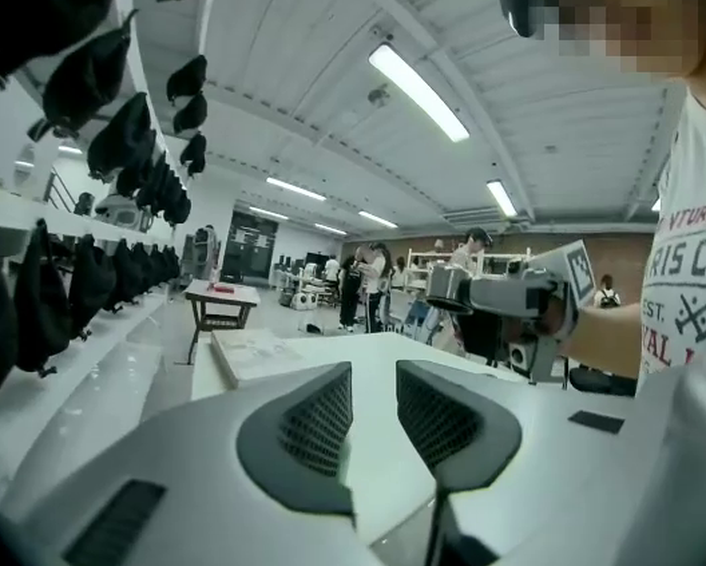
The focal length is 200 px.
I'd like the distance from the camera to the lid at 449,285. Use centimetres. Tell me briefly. The lid at 449,285 lies at roughly 15.8 centimetres from the camera.
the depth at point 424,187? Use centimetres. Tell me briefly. Along the camera's viewing axis, point 424,187 is 347.1 centimetres out.
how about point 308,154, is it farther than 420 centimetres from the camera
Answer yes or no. no
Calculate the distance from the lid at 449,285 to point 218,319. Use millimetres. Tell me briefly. Straight-line distance, the lid at 449,285 to point 218,319: 2323 millimetres.
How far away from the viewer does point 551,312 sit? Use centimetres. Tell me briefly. Point 551,312 appears at a camera distance of 14.9 centimetres.
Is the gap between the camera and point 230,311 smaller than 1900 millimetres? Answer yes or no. no
